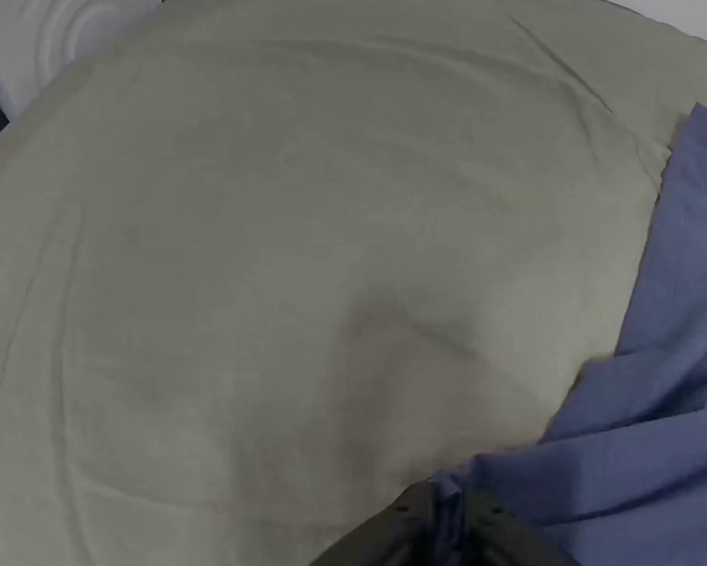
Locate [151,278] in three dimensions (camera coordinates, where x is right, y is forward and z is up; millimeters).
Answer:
(-97, 168, 5)

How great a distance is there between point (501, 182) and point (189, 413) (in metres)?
0.172

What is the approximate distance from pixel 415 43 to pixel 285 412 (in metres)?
0.317

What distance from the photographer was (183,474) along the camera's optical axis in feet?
0.384

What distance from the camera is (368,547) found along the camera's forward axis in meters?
0.071

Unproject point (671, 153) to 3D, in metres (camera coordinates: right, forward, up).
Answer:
(0.210, 0.187, 0.101)

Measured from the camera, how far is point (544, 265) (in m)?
0.146

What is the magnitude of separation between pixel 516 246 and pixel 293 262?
0.314 ft

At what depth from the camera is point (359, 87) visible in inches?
9.60

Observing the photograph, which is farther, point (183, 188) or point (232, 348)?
point (183, 188)

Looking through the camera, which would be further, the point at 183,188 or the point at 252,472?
the point at 183,188

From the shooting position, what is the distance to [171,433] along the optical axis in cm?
12.5

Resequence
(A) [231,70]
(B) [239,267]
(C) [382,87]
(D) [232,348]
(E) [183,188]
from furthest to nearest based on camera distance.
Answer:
(A) [231,70], (C) [382,87], (E) [183,188], (B) [239,267], (D) [232,348]

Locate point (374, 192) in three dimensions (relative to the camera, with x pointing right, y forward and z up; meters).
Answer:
(0.009, 0.178, 0.043)

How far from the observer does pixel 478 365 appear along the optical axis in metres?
0.127

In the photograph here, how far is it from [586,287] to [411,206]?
87 millimetres

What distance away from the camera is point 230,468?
0.117m

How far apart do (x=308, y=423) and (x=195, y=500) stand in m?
0.051

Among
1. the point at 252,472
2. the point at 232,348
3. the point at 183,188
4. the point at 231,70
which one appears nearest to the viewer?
the point at 252,472

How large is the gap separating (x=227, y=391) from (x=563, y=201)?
17.4 cm

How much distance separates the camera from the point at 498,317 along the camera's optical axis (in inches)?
5.33

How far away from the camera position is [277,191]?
18.7 cm

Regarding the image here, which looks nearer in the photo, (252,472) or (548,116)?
(252,472)
